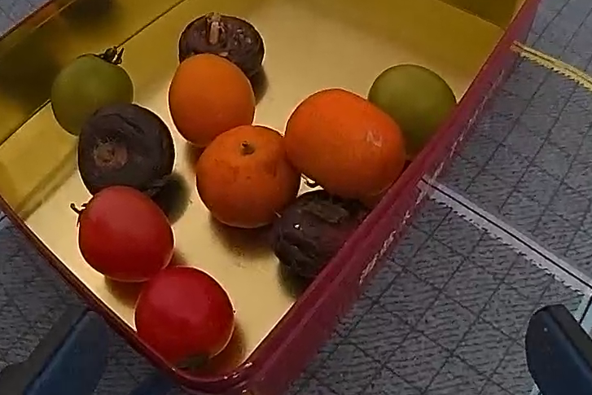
(1) After trading the spots of the orange fruit at 246,179 and the green fruit at 97,80, which way would the green fruit at 97,80 have moved in the picture, right or left?
Solution: Right
(2) Panning which way, left or right, would be a mistake if you want the green fruit at 97,80 centred in the shot?
Solution: Right
(3) Hit the red tomato at 124,230 from its left side, as seen in the image: would it move toward the picture's middle?
Solution: Yes
(4) Which one, the red tomato at 124,230 or the orange fruit at 246,179, is not the rightmost of the two?
Solution: The red tomato
